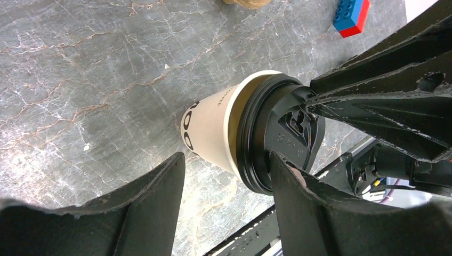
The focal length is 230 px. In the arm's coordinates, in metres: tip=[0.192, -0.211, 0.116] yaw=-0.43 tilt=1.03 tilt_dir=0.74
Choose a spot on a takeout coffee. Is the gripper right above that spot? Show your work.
Takeout coffee: pixel (213, 136)
Going straight down, the gripper lands at: (226, 157)
Error right in the image ≈ 0.000 m
Error up in the image ≈ 0.013 m
Image right, in the arm's axes = (cos(yaw), sin(yaw)) = (cos(-0.43), sin(-0.43)) = (0.909, -0.417)
Image up, in the arm's axes = (-sin(yaw), cos(yaw)) = (0.417, 0.909)
Move = error right × image right + error up × image up = 0.000 × (0.909, -0.417) + 0.013 × (0.417, 0.909) = (0.005, 0.012) m
New position = tip + move = (0.192, -0.211) + (0.005, 0.012) = (0.197, -0.199) m
Distance to move = √(0.005² + 0.012²) = 0.013 m
Lined up (within 0.02 m)? 0.013 < 0.02, so yes
